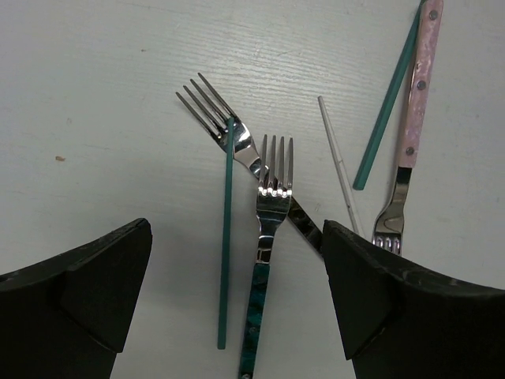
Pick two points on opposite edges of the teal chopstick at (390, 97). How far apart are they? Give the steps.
Actual size ≈ 12.7 cm
Opposite edges: (357, 190), (419, 20)
Apparent size = √((419 - 357)² + (190 - 20)²) = 181 px
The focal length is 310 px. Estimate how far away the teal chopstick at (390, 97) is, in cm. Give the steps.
Depth = focal length · actual size / apparent size = 310 · 12.7 / 181 = 21.8 cm
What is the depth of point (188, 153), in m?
0.232
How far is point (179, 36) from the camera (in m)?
0.217
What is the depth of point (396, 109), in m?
0.228
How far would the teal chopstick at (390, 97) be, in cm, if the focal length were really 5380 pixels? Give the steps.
Depth = focal length · actual size / apparent size = 5380 · 12.7 / 181 = 377.5 cm
